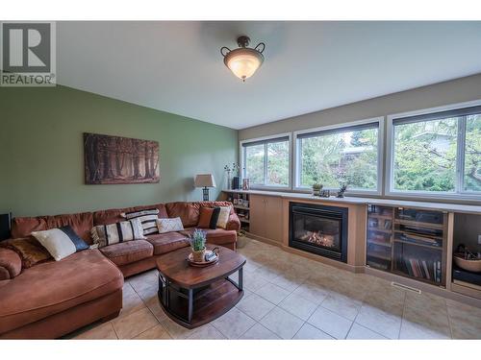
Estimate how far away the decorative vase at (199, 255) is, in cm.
182.6
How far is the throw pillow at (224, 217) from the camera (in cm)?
322.8
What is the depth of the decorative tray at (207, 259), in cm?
181.6
